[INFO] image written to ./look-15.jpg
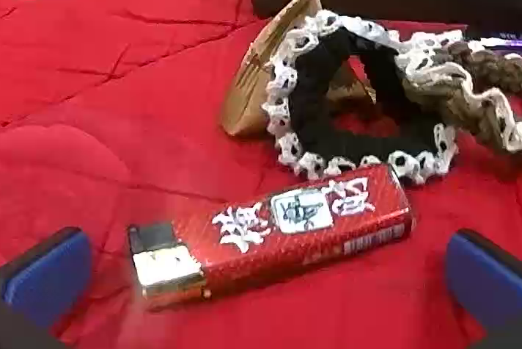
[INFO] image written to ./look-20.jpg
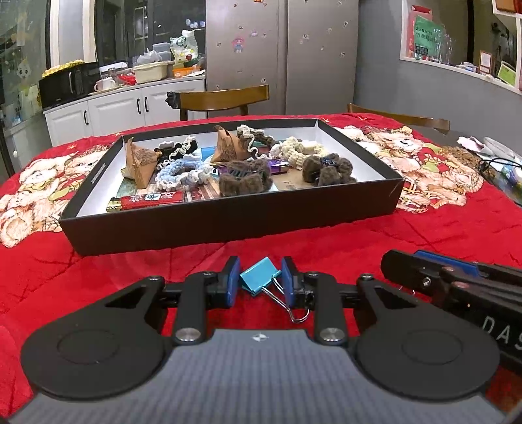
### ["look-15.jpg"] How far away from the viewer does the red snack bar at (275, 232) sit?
15.1 centimetres.

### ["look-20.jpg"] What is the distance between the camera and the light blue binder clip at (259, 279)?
14.6 centimetres.

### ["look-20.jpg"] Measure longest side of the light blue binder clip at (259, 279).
2.4 centimetres.

